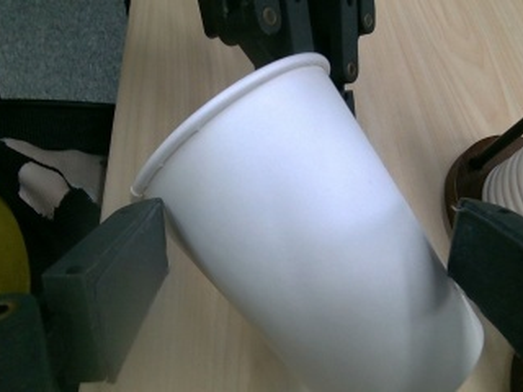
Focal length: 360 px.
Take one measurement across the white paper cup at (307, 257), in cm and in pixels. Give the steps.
Physical span ~ 5.1 cm
Opposite edges: (233, 301), (403, 201)
Span in the image = sqrt((403 - 233)**2 + (301 - 201)**2) = 197 px
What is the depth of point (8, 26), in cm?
101.3
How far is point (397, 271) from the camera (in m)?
0.082
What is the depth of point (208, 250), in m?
0.086
